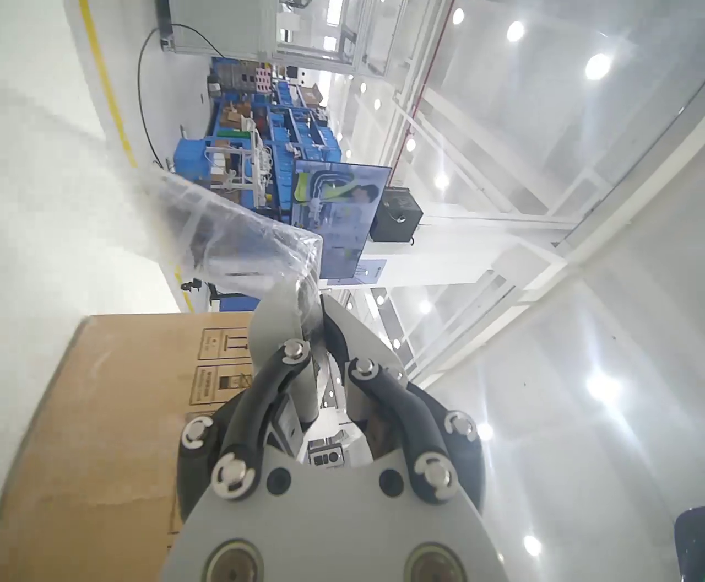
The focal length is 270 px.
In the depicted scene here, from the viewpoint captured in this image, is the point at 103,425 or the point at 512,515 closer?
the point at 103,425

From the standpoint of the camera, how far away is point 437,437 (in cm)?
6.7

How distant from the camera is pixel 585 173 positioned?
144.72 inches

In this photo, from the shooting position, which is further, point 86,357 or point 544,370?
point 544,370

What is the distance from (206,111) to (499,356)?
6.467 metres

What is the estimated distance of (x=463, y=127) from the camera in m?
4.467

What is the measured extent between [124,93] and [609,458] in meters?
6.141

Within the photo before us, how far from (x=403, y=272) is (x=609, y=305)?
10.411 ft

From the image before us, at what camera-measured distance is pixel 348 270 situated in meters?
3.086

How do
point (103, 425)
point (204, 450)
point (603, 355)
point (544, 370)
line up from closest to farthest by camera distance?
point (204, 450) → point (103, 425) → point (603, 355) → point (544, 370)

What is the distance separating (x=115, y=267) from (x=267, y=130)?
197.15 inches

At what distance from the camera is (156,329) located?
225mm

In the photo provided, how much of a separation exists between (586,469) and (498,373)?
6.056 feet

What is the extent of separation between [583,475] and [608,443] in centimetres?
55.5

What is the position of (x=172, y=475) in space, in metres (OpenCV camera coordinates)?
(-0.103, 0.112, 0.156)

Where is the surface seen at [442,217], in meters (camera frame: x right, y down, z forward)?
(1.773, -1.308, 4.396)

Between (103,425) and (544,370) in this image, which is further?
(544,370)

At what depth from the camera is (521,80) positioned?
3576 millimetres

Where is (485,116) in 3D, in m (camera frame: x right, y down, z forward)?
(2.461, -2.969, 4.197)

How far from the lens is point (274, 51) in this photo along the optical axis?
2260 millimetres

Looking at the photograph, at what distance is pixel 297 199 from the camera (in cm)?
222.0

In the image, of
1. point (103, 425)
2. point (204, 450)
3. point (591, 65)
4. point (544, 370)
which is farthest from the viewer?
point (544, 370)

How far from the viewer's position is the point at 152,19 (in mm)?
1789
